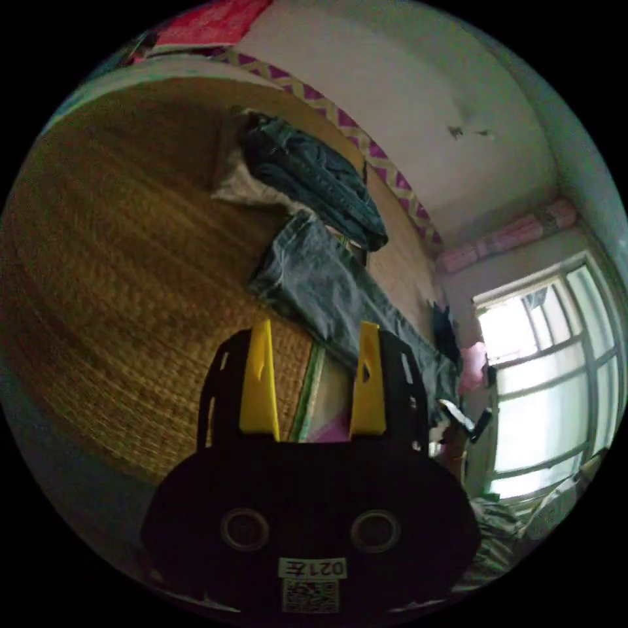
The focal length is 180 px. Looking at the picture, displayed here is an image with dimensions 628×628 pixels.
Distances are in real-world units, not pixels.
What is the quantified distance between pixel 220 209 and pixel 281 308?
7.18 inches

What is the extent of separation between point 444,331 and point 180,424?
1.221 meters

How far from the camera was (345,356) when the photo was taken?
332 millimetres

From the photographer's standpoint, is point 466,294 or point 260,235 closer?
point 260,235

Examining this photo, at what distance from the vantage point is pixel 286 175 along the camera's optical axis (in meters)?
0.274

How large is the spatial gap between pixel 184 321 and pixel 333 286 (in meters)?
0.260

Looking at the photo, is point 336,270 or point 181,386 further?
point 336,270

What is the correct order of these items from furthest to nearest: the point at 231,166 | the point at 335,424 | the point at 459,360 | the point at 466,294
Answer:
the point at 466,294, the point at 459,360, the point at 335,424, the point at 231,166

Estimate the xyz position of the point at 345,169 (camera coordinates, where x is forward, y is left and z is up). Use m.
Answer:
(0.448, -0.080, 0.447)

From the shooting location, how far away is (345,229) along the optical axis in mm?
424

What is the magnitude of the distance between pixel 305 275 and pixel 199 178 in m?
0.250

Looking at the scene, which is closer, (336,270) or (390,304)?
(336,270)

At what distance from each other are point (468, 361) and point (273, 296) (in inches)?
69.09

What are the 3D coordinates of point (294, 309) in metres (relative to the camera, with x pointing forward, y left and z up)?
(0.269, 0.036, 0.014)

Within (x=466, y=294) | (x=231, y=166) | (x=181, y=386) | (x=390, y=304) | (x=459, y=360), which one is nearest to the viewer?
(x=181, y=386)

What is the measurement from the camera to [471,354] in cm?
126.4

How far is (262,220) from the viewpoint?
284 millimetres

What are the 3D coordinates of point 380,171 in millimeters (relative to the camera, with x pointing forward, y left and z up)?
(1508, -645, 1530)

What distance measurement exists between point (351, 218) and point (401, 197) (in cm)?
192.5

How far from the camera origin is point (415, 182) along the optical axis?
1.517 m

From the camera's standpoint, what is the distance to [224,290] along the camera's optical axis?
0.212m

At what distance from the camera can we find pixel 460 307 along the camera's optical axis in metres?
1.763

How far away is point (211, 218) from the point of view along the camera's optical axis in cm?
21.8
